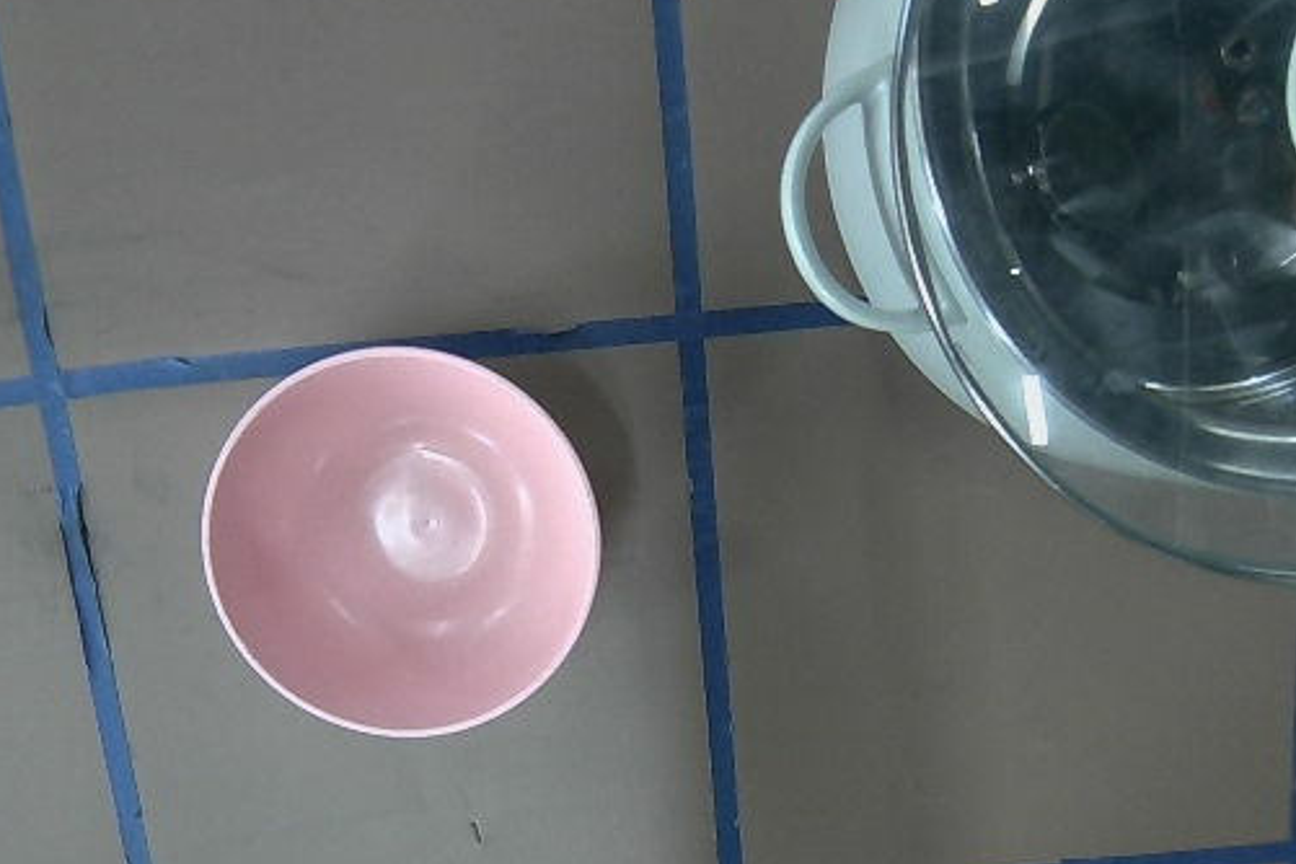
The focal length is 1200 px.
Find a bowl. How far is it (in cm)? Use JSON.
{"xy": [402, 518], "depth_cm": 45.0}
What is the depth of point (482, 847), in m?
0.489
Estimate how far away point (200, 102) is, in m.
0.424
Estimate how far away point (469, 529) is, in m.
0.452
